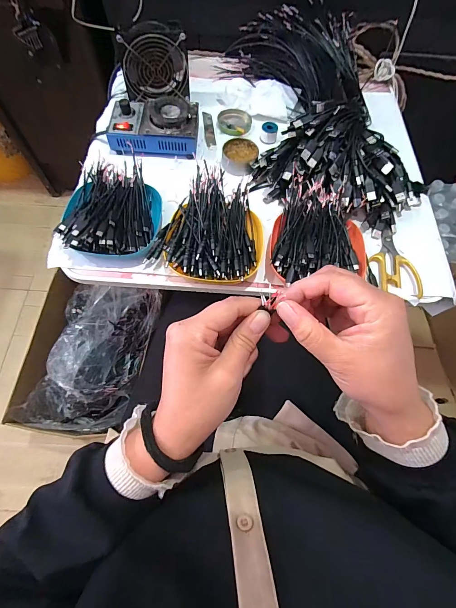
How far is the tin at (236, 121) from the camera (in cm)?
60.1
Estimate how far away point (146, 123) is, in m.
0.51
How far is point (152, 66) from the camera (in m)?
0.54
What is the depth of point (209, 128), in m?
0.59
